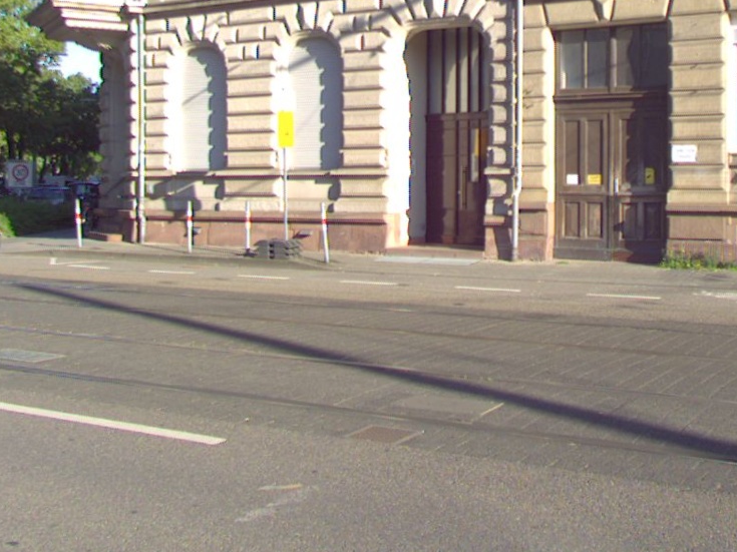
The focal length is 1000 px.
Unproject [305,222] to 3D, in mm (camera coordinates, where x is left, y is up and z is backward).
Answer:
(1197, 1006, -19320)

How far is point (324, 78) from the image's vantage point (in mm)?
19318

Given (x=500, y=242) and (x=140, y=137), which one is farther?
(x=140, y=137)

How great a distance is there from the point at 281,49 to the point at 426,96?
301cm

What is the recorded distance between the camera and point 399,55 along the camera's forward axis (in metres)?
18.5

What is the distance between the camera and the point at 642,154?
16.1 meters

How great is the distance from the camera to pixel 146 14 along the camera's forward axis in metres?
21.1

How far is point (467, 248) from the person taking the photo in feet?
60.3

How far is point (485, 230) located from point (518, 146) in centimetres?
226

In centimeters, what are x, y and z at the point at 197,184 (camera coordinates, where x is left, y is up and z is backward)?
(357, 188, -2110)

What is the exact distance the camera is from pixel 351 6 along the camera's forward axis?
60.8 ft

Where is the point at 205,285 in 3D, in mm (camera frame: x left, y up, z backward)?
(2436, -106, -15279)

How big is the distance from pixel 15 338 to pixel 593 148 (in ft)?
33.4

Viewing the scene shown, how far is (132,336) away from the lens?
9971 mm

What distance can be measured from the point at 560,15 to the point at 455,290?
532cm

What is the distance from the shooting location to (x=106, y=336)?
991cm

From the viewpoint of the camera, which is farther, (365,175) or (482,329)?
(365,175)

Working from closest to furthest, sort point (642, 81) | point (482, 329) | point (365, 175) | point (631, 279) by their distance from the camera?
point (482, 329), point (631, 279), point (642, 81), point (365, 175)

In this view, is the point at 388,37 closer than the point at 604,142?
No

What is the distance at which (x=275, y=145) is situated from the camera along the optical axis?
19783 millimetres

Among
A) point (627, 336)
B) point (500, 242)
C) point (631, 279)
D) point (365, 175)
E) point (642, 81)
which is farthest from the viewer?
point (365, 175)

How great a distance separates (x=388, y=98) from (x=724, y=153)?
6234 millimetres

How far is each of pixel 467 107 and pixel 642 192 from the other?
4056 millimetres
